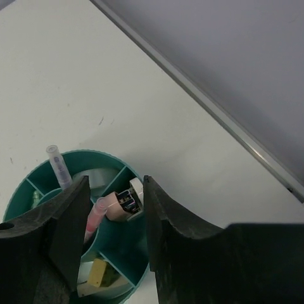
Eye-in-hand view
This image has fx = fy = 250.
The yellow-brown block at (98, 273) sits 5 in from the gripper's fingertips.
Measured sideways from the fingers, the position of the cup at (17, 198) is 4 in left.
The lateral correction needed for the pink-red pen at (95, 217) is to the left.
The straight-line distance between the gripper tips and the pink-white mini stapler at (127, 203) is 3 in.
